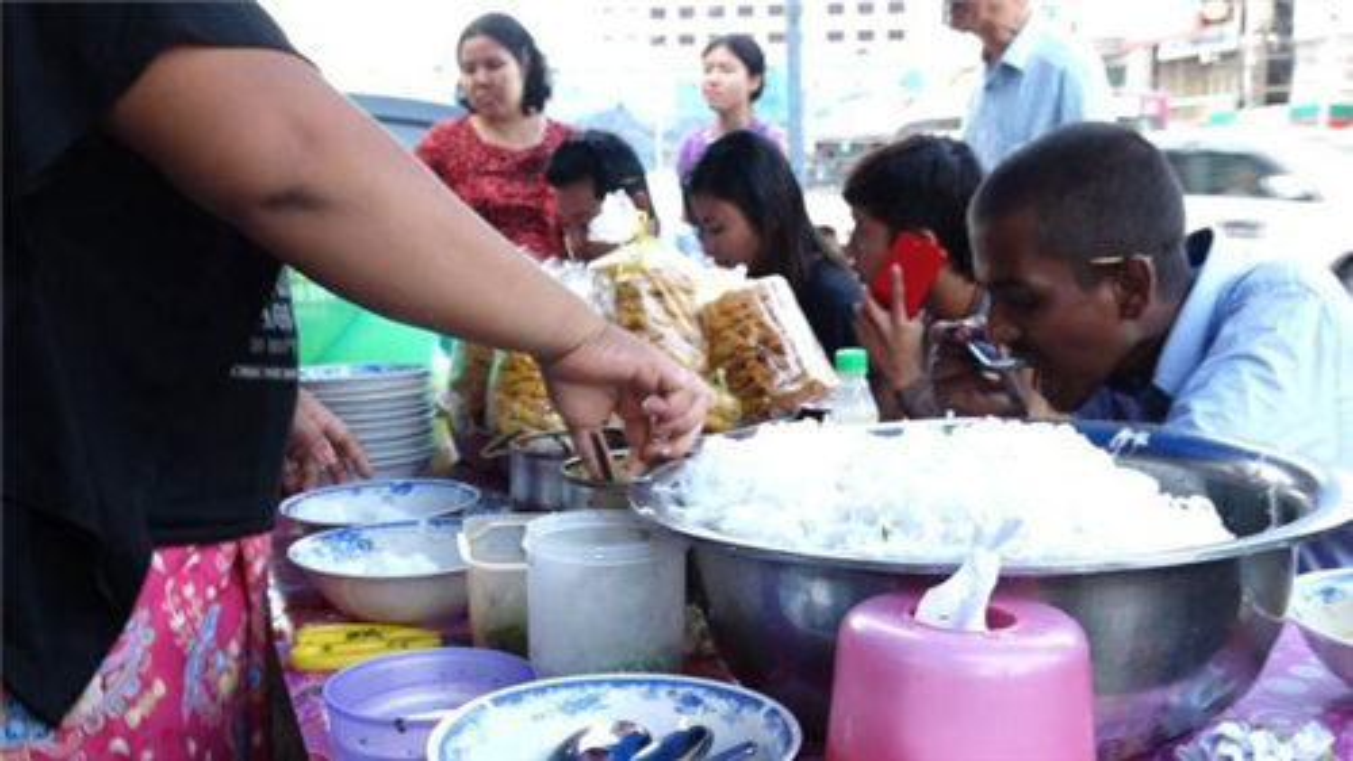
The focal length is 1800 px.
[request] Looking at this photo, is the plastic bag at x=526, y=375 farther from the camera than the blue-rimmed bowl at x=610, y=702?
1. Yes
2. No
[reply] 1. Yes
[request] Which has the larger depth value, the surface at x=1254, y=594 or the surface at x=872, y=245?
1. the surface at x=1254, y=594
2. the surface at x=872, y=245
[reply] 2. the surface at x=872, y=245
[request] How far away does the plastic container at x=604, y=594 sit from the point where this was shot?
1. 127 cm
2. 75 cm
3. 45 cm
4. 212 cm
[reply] 1. 127 cm
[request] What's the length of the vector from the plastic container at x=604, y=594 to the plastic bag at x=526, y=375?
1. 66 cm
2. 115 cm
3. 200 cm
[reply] 1. 66 cm
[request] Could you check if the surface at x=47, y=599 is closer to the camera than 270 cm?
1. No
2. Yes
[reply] 2. Yes
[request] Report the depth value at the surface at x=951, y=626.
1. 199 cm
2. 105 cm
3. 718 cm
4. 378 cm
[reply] 2. 105 cm
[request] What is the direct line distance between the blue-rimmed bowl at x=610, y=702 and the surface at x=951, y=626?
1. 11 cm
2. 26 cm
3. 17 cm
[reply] 2. 26 cm
